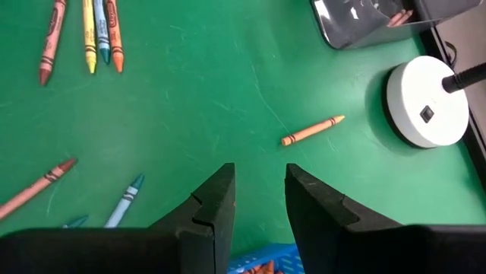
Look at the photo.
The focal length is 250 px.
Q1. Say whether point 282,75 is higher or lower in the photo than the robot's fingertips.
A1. Higher.

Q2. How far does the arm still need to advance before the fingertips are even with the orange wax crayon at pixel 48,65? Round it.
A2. Approx. 0.12 m.

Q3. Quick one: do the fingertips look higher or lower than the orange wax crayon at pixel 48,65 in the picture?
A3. Lower.

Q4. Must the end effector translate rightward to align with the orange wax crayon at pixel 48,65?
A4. no

